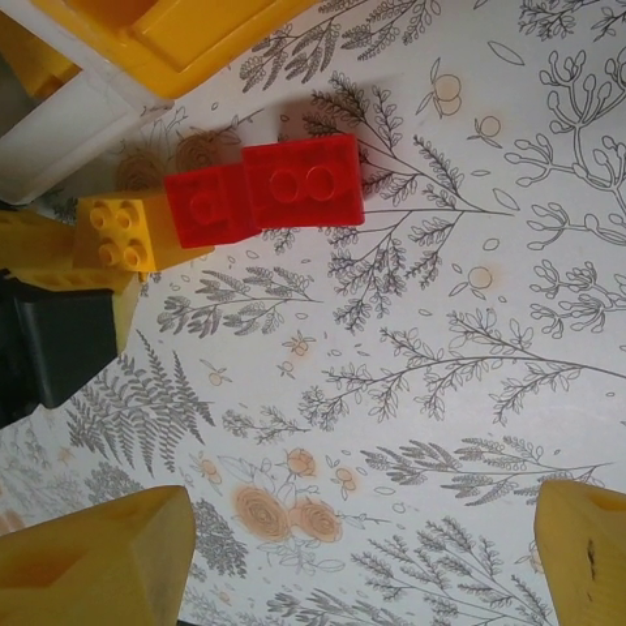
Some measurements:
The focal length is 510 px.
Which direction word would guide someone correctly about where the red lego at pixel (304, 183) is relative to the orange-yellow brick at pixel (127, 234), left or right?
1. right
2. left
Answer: 1
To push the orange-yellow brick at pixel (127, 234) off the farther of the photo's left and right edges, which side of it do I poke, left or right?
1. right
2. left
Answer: 2
